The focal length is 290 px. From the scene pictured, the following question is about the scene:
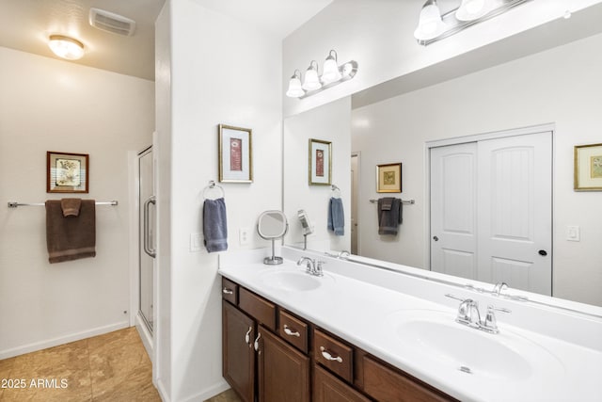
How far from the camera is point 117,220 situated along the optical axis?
9.39ft

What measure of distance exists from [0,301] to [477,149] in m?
3.59

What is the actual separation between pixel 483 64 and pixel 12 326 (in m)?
3.77

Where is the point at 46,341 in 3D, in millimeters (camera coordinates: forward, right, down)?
(2553, -2250, 1239)

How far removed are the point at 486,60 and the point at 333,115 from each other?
2.99 feet

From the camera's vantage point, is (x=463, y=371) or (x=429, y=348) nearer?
(x=463, y=371)

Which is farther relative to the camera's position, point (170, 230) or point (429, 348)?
point (170, 230)

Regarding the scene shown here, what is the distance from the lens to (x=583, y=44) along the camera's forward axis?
3.12 feet

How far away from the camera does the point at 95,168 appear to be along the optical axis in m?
2.76

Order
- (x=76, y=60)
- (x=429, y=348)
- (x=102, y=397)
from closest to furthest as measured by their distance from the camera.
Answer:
(x=429, y=348)
(x=102, y=397)
(x=76, y=60)

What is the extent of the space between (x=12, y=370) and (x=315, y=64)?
325 centimetres

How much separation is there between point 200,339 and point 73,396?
3.16 feet

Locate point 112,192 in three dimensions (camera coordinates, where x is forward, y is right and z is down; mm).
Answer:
(2832, -1850, -83)

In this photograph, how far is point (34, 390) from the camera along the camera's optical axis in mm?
2023

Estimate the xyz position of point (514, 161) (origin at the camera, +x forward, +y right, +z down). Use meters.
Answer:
(1.11, 0.82, -0.15)

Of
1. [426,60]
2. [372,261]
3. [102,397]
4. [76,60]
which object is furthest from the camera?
[76,60]

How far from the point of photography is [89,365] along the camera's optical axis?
2.30m

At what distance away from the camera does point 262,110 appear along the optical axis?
2197 millimetres

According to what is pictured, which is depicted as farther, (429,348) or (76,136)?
(76,136)

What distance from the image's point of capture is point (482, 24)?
1.16m

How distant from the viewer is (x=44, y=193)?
2.53m

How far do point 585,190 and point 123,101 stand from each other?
3.49 metres

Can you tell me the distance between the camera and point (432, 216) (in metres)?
1.40
